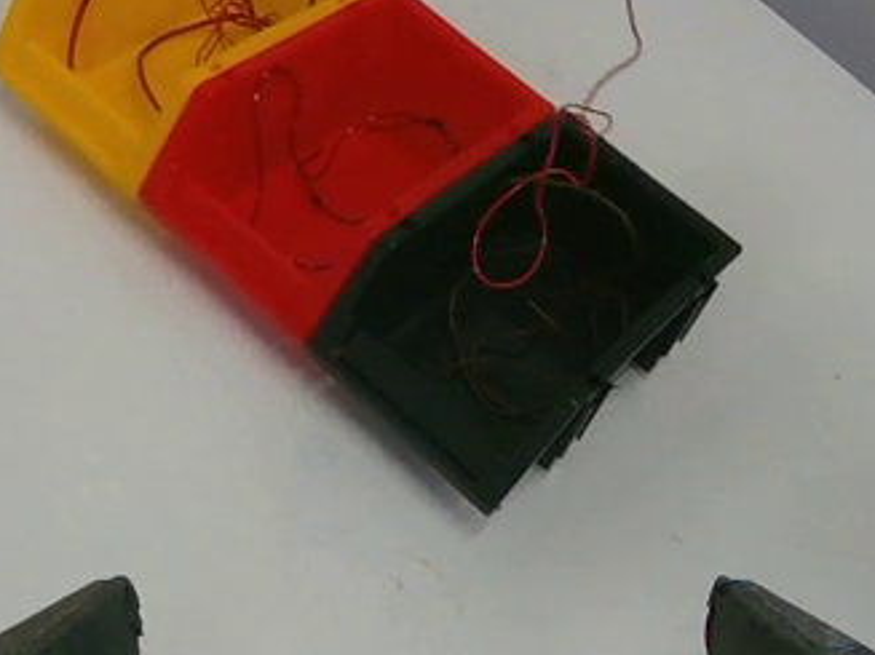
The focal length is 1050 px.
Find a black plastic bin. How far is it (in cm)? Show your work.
Location: (482, 372)
Edges: (431, 204), (610, 384)
Span in the image = sqrt((610 - 431)^2 + (384 - 204)^2) = 254 px
Actual span ≈ 12.0 cm
Distance = focal length * actual span / span in the image = 1050 * 12.0 / 254 = 49.6 cm
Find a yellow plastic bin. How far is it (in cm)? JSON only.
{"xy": [137, 9], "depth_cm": 58.2}
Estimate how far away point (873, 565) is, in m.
0.528
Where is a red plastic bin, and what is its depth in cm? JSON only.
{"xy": [298, 156], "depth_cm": 57.5}
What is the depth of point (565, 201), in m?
0.560
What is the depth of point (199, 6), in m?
0.609
